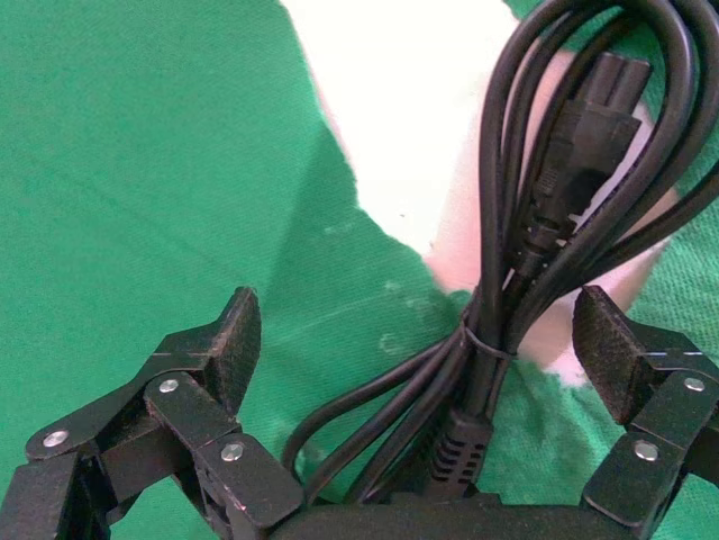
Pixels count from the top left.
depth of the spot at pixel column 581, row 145 roughly 4.8 in
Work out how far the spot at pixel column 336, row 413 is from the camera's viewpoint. roughly 7.5 in
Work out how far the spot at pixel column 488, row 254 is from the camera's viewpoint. roughly 5.6 in
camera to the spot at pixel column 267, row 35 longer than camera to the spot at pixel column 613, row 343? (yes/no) yes
